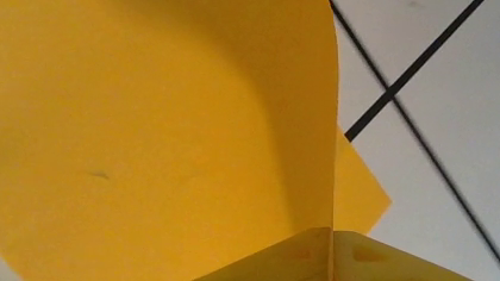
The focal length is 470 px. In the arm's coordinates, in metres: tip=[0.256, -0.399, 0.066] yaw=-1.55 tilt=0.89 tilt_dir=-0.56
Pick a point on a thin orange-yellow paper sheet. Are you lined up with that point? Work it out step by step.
Thin orange-yellow paper sheet: pixel (139, 51)
Spot straight below the gripper: (219, 237)
Offset right in the image ≈ -0.028 m
Offset up in the image ≈ 0.053 m
Image right, in the arm's axes = (cos(yaw), sin(yaw)) = (cos(-1.55), sin(-1.55)) = (0.021, -1.000)
Image up, in the arm's axes = (-sin(yaw), cos(yaw)) = (1.000, 0.021)
Move = offset right × image right + offset up × image up = -0.028 × (0.021, -1.000) + 0.053 × (1.000, 0.021) = (0.052, 0.029) m
Goal = tip + move = (0.256, -0.399) + (0.052, 0.029) = (0.308, -0.370) m
Length of the move = √(0.052² + 0.029²) = 0.060 m
Lined up (within 0.02 m)? 0.060 ≥ 0.02, so no
